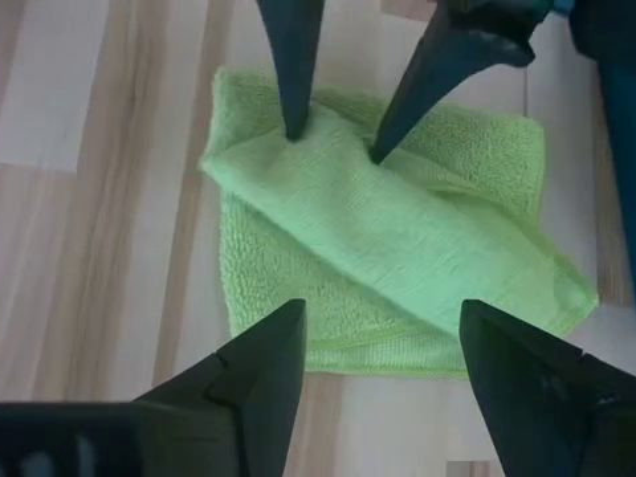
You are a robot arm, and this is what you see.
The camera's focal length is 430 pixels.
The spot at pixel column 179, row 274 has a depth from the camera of 19.2 cm.
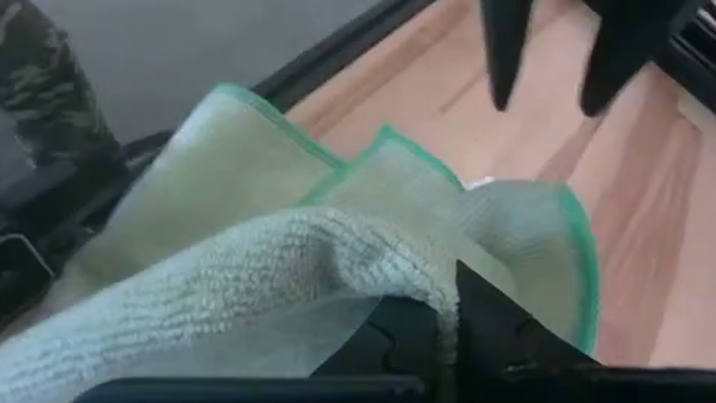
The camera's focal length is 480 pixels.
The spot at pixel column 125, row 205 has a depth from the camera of 19.4 cm.
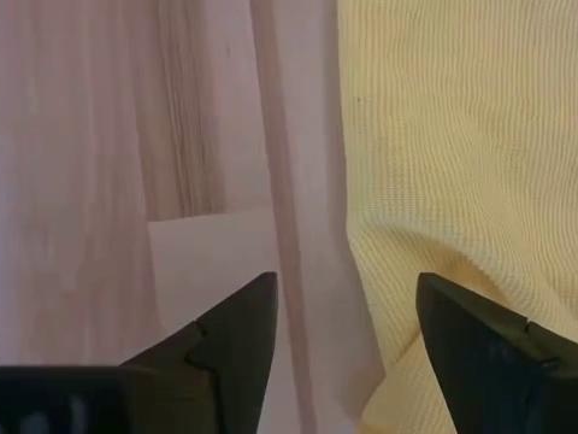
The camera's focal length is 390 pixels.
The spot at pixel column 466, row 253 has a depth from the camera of 12.7 cm.
